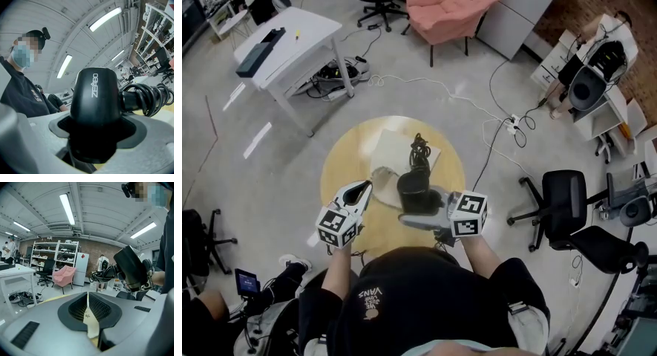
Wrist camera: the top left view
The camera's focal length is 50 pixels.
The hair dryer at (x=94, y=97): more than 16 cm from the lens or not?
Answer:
No.
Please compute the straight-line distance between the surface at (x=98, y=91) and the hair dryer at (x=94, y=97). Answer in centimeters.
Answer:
1.1 cm.
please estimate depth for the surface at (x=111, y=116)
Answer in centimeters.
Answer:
6.8 cm.
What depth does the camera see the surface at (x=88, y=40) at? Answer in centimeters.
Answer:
174.2 cm.
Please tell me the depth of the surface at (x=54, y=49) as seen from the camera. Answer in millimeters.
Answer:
1460 mm.
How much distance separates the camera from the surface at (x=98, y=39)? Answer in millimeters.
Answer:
1832 mm.
